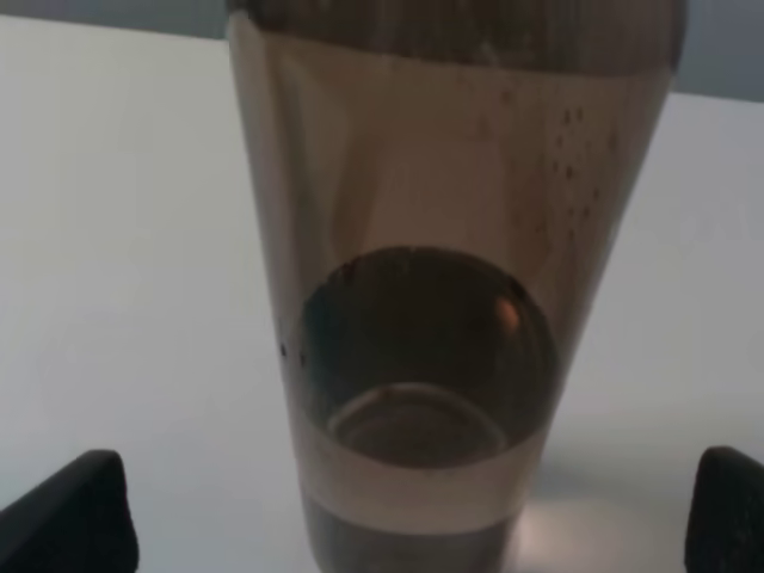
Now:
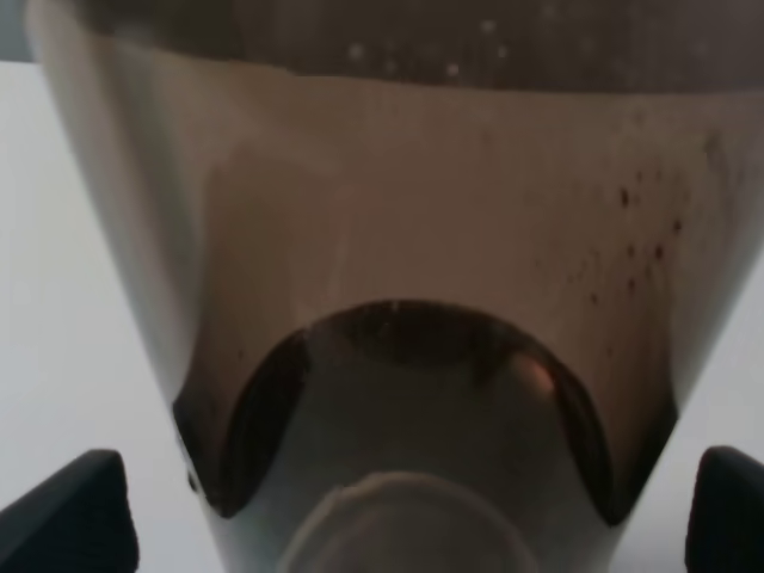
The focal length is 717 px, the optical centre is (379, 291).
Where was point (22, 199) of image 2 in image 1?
[95, 155]
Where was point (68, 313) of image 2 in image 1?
[140, 252]
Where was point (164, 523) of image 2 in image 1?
[225, 415]
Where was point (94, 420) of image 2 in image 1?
[167, 337]
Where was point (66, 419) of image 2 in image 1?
[144, 335]
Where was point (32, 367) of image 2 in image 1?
[114, 293]
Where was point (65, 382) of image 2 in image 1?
[141, 307]
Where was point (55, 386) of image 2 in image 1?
[134, 309]
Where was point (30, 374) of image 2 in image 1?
[113, 299]
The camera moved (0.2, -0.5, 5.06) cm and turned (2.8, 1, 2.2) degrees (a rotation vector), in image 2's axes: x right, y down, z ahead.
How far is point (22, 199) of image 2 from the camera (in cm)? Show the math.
In image 1: (95, 155)
Lens distortion: small
With the camera's turn undone = (95, 155) rotated by (-2.8, -1, -2.2) degrees = (78, 201)
Shift in x = 78 - 22 = 56 px
Pixels from centre = 78 - 379 = -301 px
Depth = (focal length * move right - pixels from centre * move ahead) / shift = (717 * 0.2 - (-301) * 5.06) / 56 = (143.4 - (-1523.06)) / 56 = 1666.46 / 56 = 29.8 cm
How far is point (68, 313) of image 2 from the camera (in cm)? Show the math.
In image 1: (140, 252)
Lens distortion: small
With the camera's turn undone = (140, 252) rotated by (-2.8, -1, -2.2) degrees = (126, 296)
Shift in x = 126 - 68 = 58 px
Pixels from centre = 126 - 379 = -253 px
Depth = (focal length * move right - pixels from centre * move ahead) / shift = (717 * 0.2 - (-253) * 5.06) / 58 = (143.4 - (-1280.18)) / 58 = 1423.58 / 58 = 24.5 cm
